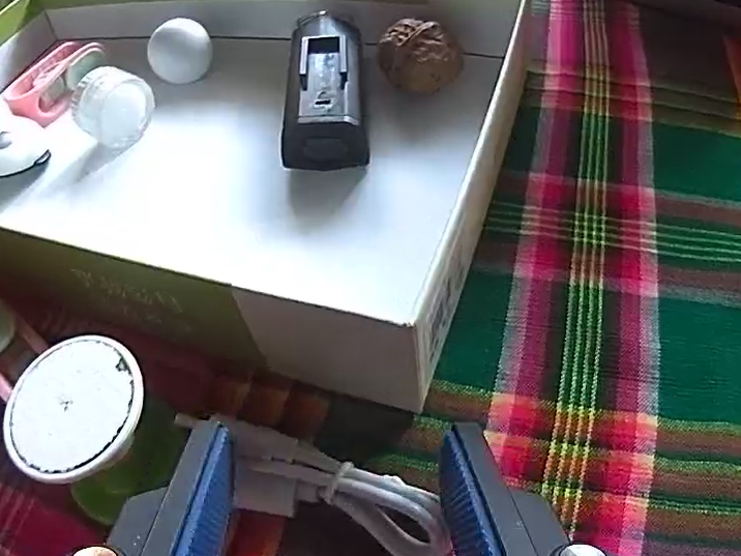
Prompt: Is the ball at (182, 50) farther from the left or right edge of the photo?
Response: Right.

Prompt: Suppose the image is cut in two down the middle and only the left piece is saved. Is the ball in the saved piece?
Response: Yes.

